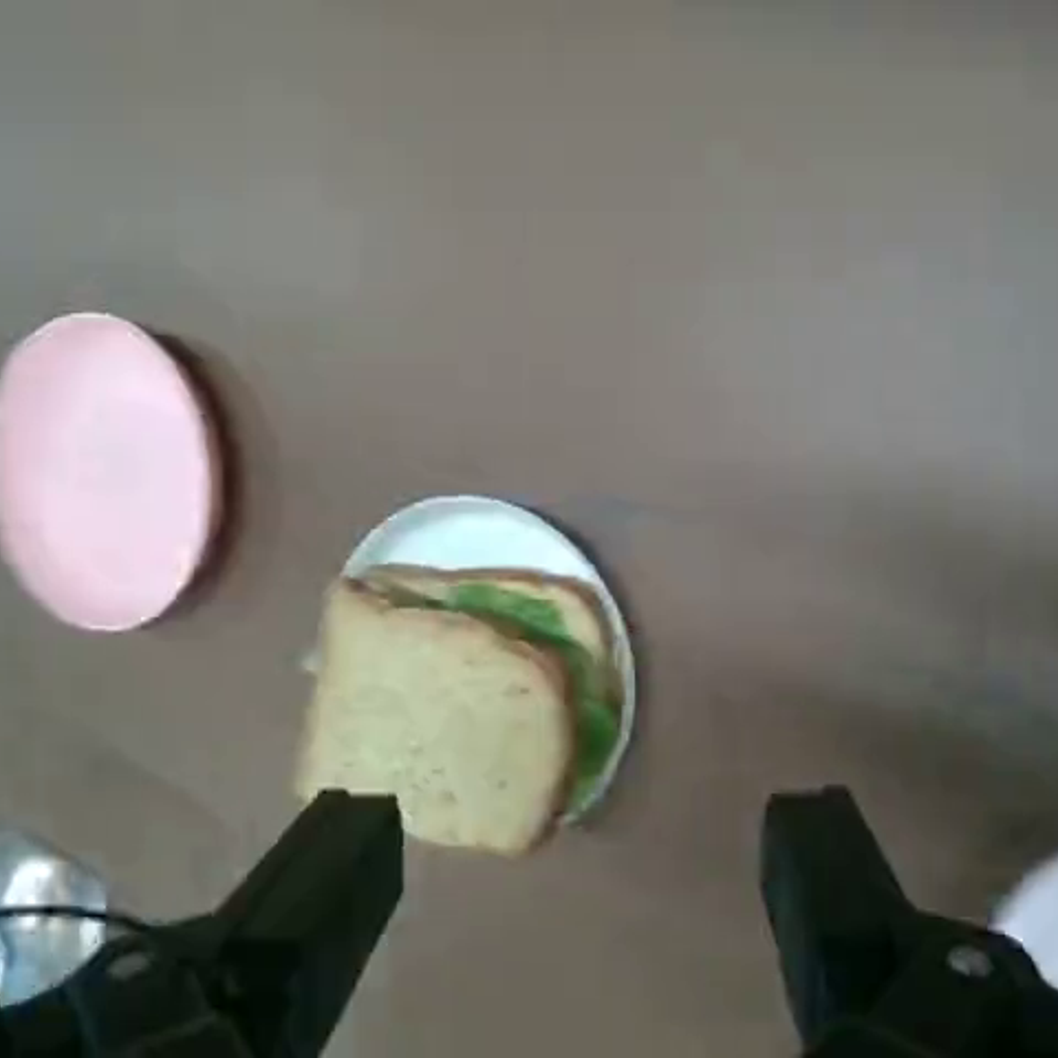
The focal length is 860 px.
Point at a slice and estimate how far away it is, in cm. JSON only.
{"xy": [441, 715], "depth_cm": 40.0}
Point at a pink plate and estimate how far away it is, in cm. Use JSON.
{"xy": [98, 439], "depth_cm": 55.5}
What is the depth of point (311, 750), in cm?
42.0
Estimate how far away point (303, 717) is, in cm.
51.8
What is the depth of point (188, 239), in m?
0.518
